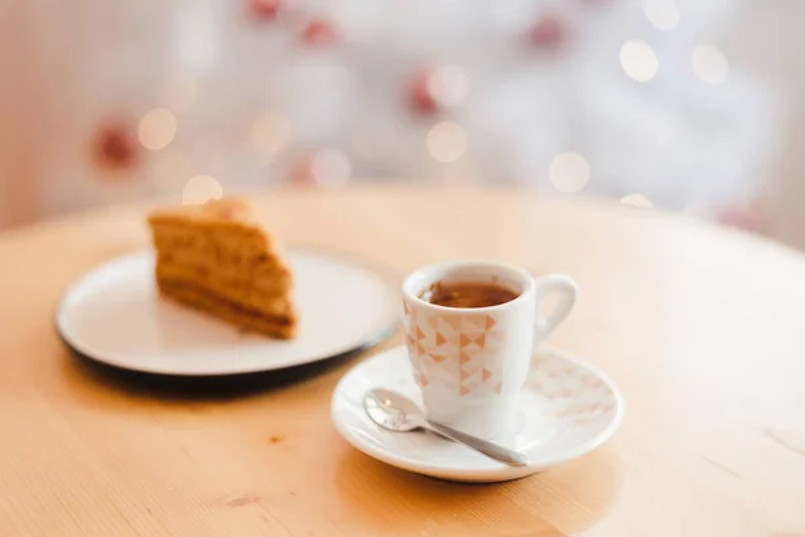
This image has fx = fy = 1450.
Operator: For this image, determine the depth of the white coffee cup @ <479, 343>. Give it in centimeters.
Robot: 61.5 cm from the camera.
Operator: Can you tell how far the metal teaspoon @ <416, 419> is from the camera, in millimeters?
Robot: 641 mm from the camera.
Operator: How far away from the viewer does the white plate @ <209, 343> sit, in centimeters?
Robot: Somewhere near 74.0 cm.
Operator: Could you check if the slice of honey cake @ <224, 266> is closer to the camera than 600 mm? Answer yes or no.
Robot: no
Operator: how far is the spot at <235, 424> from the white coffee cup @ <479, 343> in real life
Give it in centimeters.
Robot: Close to 12.9 cm.
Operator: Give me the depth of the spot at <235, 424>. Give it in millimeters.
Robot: I'd say 668 mm.
